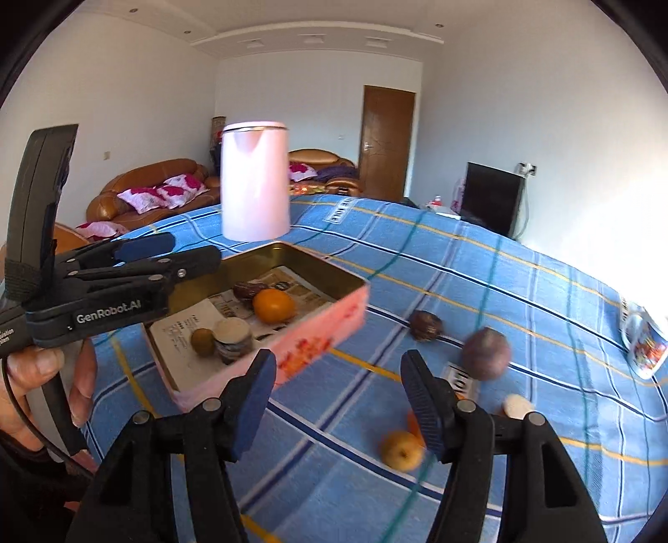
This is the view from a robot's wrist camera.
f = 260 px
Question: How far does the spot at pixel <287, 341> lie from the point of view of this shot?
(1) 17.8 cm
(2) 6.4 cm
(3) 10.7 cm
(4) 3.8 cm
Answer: (1)

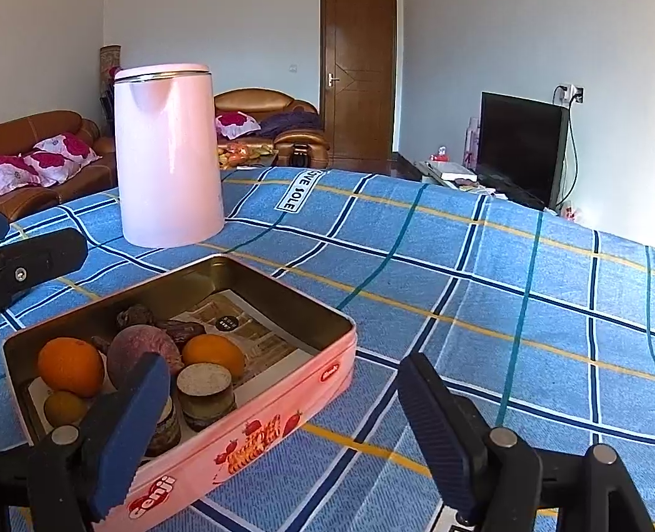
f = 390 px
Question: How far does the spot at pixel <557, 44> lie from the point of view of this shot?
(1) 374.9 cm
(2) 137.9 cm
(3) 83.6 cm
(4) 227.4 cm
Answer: (2)

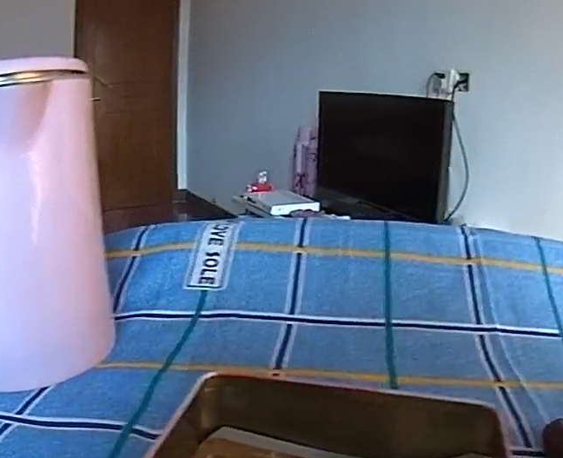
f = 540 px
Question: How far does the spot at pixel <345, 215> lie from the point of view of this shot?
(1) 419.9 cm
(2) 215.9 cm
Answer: (2)

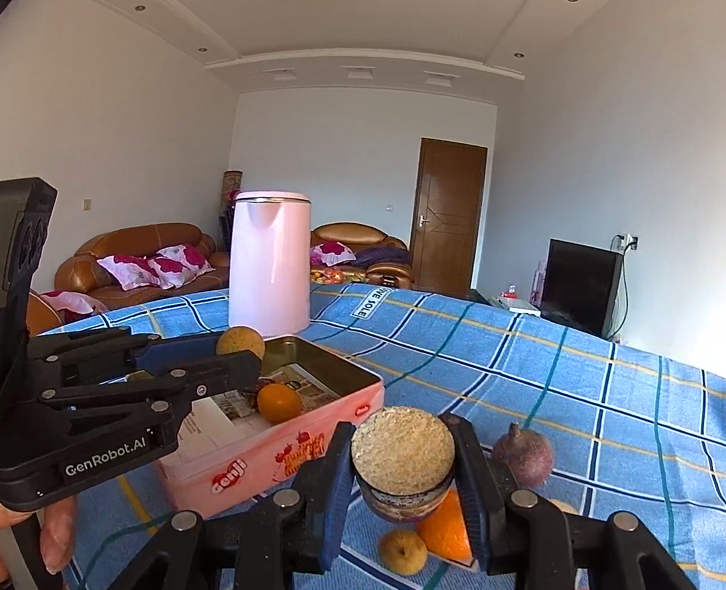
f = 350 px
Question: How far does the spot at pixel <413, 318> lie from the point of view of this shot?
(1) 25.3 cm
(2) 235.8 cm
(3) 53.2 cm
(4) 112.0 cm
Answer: (3)

